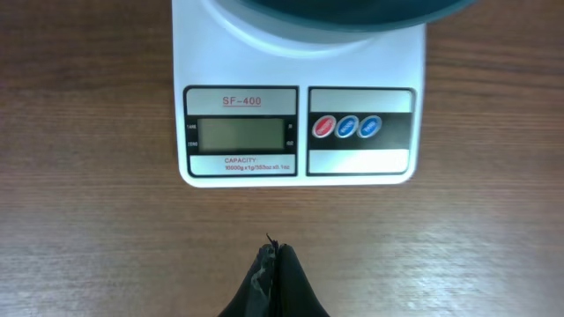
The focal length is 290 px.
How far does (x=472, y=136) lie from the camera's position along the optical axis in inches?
8.13

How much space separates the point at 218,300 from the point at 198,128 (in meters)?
0.12

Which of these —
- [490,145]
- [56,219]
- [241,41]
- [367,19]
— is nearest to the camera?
[367,19]

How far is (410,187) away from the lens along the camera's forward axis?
0.21 meters

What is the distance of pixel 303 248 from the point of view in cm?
20.3

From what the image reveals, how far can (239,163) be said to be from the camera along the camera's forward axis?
0.18m

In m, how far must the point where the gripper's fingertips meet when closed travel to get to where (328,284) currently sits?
0.13

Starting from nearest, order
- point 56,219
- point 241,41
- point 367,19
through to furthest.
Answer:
point 367,19 → point 241,41 → point 56,219

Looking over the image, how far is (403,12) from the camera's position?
9.7cm

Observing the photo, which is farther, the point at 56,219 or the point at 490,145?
the point at 490,145

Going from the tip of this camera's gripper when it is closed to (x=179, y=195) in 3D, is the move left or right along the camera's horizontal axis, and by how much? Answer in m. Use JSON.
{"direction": "left", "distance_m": 0.069}

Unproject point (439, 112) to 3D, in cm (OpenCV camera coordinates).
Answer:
(11.2, -3.3, 20.3)

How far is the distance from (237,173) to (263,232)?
4.9cm

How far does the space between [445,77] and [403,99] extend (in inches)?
1.96

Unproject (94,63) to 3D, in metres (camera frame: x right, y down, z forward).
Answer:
(-0.121, -0.061, 0.183)

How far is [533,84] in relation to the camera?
207 millimetres

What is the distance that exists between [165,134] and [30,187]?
0.09m

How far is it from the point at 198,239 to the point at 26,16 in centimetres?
17.8

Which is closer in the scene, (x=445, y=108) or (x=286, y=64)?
(x=286, y=64)

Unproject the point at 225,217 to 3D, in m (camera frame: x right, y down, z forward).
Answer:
(-0.039, 0.040, 0.197)

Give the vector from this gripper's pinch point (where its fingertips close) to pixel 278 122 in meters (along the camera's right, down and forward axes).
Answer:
(-0.002, -0.056, 0.080)

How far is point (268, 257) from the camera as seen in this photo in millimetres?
82

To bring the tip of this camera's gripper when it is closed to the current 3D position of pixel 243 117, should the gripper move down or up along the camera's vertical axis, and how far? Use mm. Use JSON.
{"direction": "up", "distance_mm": 59}

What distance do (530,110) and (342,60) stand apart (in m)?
0.15

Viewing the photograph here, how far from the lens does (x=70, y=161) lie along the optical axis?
186mm

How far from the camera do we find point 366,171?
186mm
